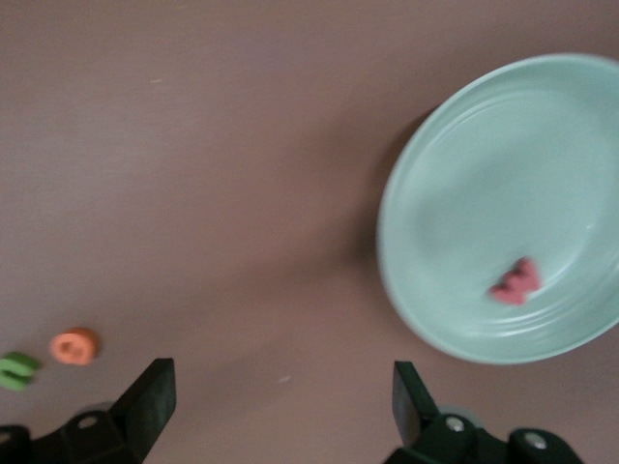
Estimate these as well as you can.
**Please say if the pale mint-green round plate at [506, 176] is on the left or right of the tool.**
right

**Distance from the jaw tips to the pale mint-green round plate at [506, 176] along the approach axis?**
about 3.5 inches

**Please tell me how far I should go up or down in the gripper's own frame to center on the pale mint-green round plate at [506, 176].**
up: 3.4 inches

